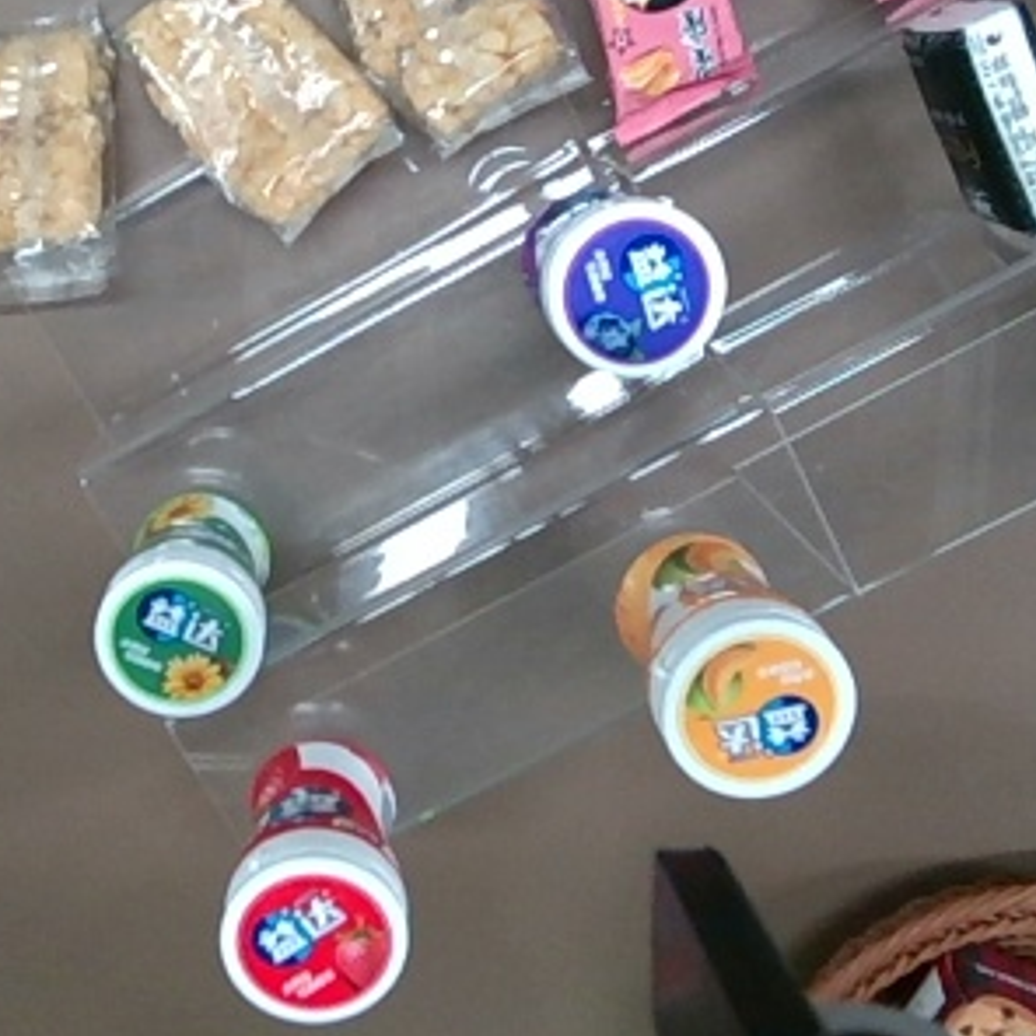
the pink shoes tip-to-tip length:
pink shoes not found
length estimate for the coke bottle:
not visible
